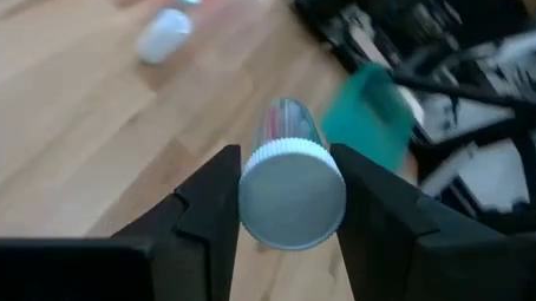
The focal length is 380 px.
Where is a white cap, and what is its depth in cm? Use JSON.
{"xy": [292, 187], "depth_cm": 8.5}
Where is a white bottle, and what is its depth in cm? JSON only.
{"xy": [169, 30], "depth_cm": 38.5}
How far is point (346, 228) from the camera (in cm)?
8.8
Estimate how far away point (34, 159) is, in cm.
30.4
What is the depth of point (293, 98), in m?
0.577
